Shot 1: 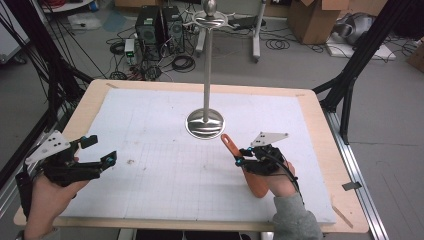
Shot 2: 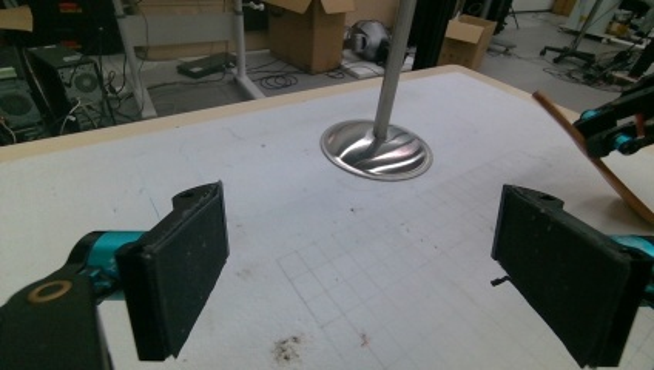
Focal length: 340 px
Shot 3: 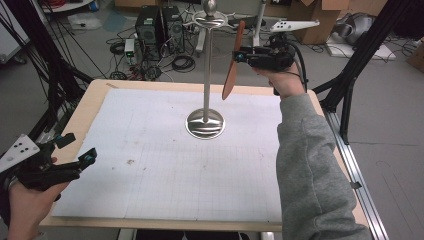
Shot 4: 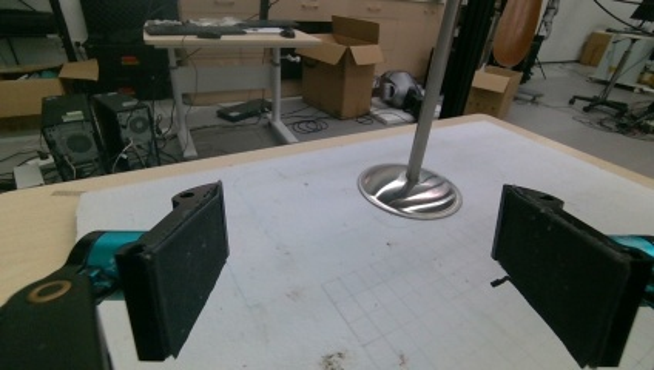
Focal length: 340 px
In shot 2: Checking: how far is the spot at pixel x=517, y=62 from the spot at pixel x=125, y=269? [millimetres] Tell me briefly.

Around 3814 millimetres.

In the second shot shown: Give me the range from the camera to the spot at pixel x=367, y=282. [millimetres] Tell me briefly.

Estimated at 281 millimetres.

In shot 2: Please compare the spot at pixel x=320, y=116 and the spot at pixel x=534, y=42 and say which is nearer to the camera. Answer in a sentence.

That would be the spot at pixel x=320, y=116.

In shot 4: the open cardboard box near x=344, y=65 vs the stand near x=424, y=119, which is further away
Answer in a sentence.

That would be the open cardboard box.

